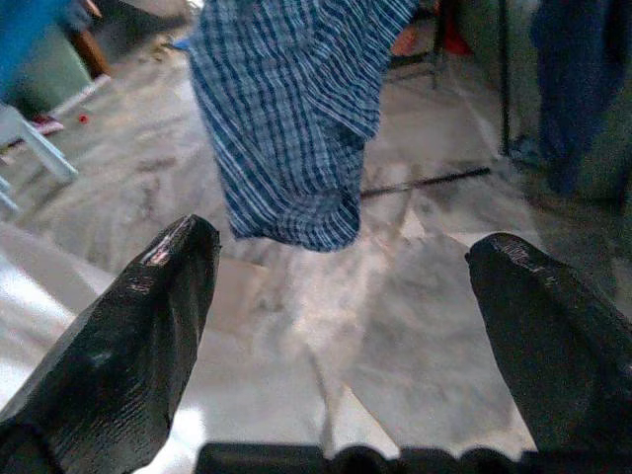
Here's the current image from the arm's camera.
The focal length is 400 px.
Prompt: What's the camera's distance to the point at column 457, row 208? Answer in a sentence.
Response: From the look of it, the point at column 457, row 208 is 40.2 inches from the camera.

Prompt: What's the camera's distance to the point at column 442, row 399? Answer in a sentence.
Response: From the look of it, the point at column 442, row 399 is 28.8 inches from the camera.

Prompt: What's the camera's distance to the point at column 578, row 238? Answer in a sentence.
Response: From the look of it, the point at column 578, row 238 is 34.8 inches from the camera.

